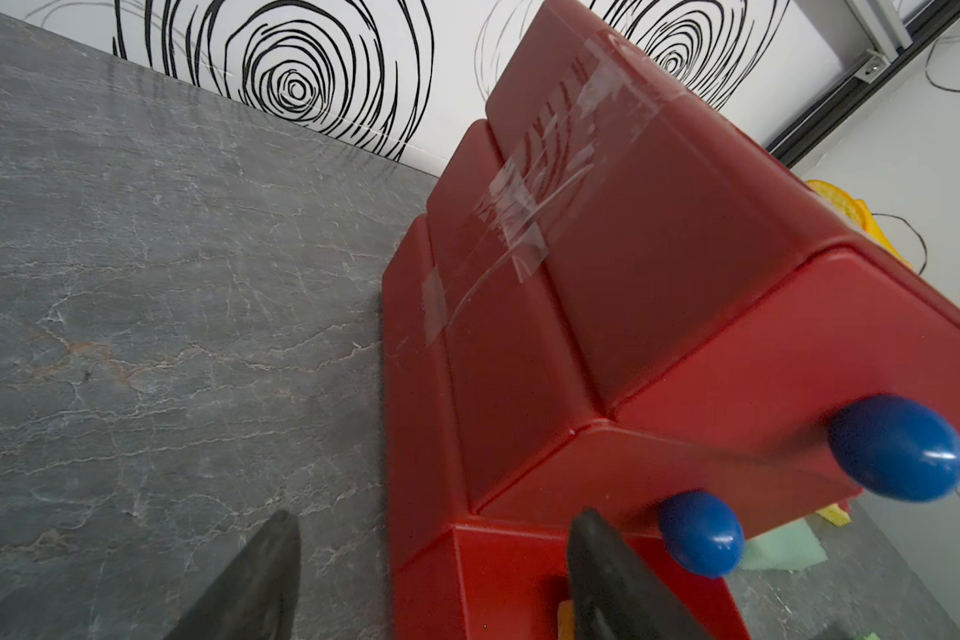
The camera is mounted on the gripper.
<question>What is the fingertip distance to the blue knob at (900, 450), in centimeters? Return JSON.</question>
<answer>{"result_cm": 14.0}</answer>
